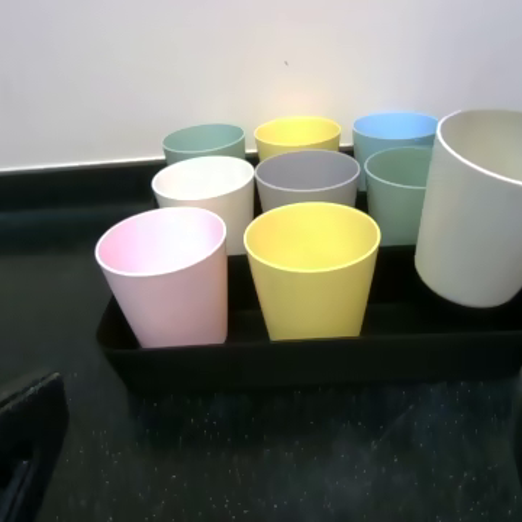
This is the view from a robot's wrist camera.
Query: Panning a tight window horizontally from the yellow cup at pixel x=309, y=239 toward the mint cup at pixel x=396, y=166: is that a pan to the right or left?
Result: right
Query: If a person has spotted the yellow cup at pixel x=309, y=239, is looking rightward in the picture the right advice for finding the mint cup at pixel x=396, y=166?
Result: yes
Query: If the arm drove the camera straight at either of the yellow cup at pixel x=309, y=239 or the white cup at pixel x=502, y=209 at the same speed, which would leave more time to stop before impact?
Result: the yellow cup
